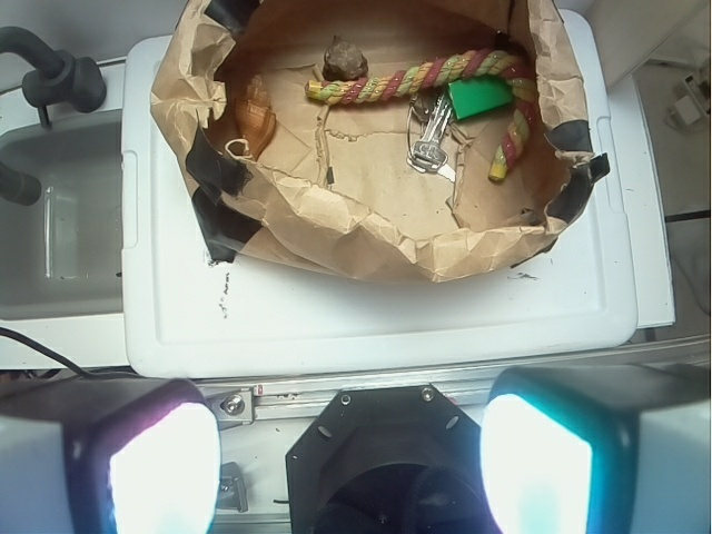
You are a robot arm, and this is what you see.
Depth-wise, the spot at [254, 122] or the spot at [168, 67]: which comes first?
the spot at [168, 67]
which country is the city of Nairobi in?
Nairobi is in Kenya.
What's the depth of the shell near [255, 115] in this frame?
roughly 27.6 centimetres
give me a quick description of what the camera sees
A crumpled brown paper bag with black tape on it sits on a white plastic lid, holding a striped rope, keys, a green block, a shell and a brown lump, with a sink off to the left and the gripper at the bottom.
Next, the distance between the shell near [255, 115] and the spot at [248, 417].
roughly 23.5 centimetres
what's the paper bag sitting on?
A white plastic lid.
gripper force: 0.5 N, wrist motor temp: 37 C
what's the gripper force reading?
0.5 N
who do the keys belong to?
Can't tell from the photo.
